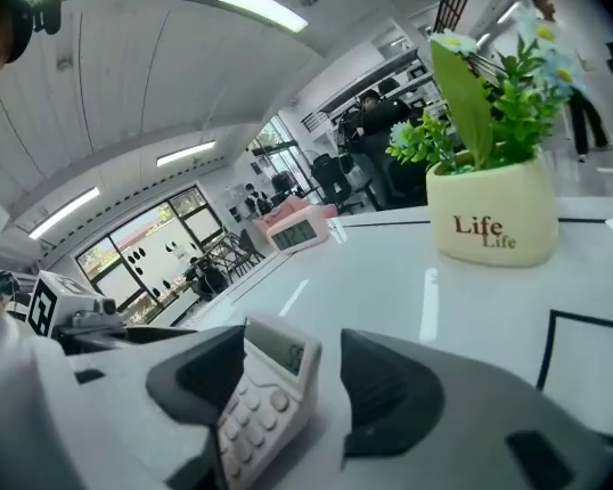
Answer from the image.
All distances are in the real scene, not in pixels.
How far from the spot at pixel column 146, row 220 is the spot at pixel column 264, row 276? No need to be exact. 4.5 m.
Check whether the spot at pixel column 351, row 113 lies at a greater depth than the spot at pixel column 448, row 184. Yep.
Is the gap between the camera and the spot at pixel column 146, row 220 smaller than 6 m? Yep.
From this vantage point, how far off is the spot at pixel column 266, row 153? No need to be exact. 4.4 m.
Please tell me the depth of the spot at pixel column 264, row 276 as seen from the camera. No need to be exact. 0.4 m.
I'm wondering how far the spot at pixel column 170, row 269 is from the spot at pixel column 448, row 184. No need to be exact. 4.7 m.
